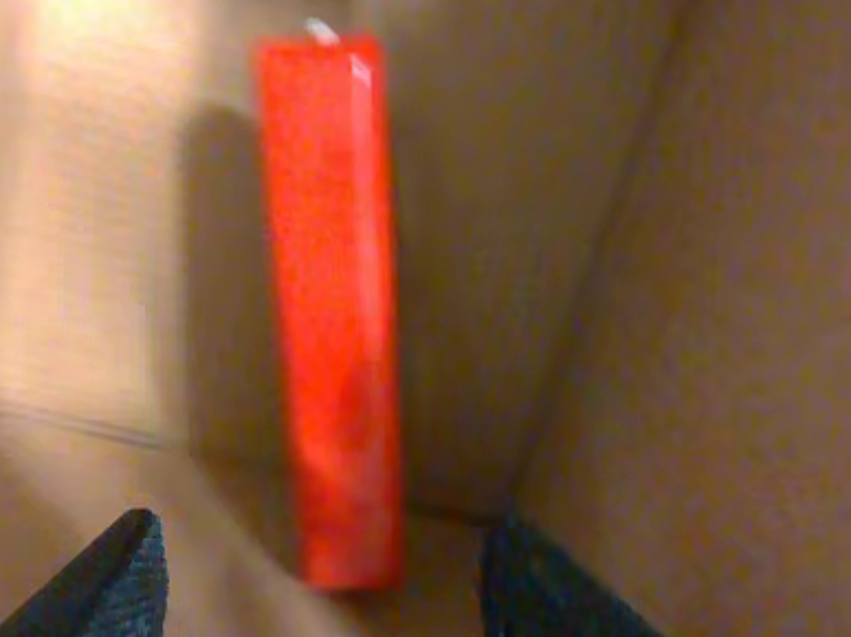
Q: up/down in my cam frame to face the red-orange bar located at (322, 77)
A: Up from the camera's view.
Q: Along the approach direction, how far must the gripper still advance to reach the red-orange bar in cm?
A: I'd say 5cm.
